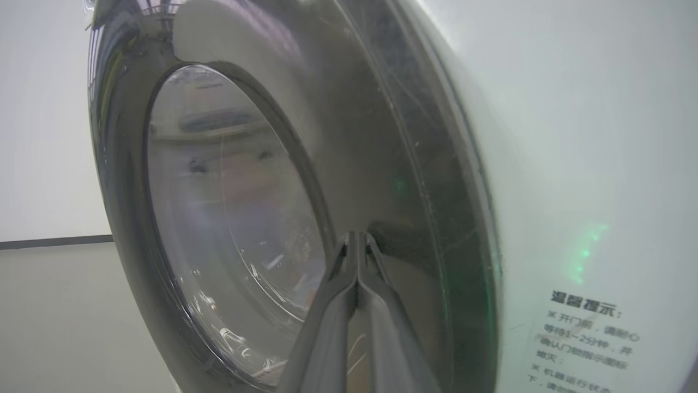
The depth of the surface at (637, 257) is 0.07m.
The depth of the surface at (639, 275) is 0.07m.
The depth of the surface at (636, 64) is 0.06m.
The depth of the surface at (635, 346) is 0.07m.
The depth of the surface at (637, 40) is 0.06m.
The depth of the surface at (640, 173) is 0.06m.
